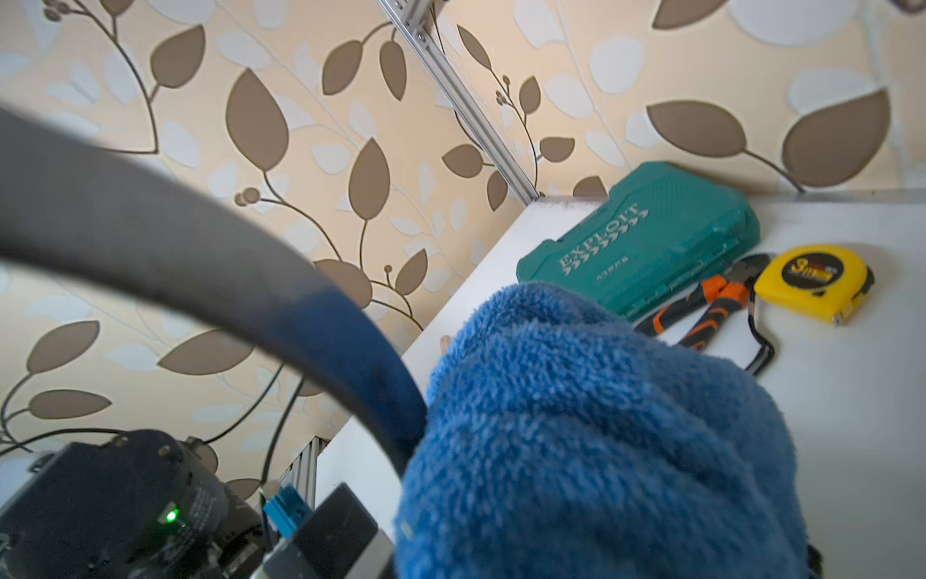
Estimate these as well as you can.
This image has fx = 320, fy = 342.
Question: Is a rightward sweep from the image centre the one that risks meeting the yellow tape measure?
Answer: yes

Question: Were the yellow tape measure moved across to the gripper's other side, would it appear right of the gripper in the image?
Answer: no

